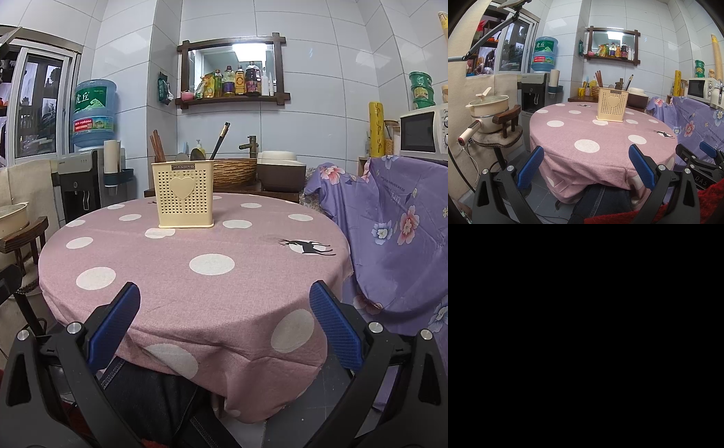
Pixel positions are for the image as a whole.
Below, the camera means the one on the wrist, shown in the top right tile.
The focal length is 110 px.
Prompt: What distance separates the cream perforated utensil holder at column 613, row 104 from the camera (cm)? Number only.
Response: 47.6

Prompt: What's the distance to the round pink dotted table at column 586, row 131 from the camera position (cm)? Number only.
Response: 37.6

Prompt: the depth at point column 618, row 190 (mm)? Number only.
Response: 220

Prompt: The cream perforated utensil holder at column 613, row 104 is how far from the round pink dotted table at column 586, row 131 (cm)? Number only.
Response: 19.2

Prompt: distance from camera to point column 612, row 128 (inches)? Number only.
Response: 16.6

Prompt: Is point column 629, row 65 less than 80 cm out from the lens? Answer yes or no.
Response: No

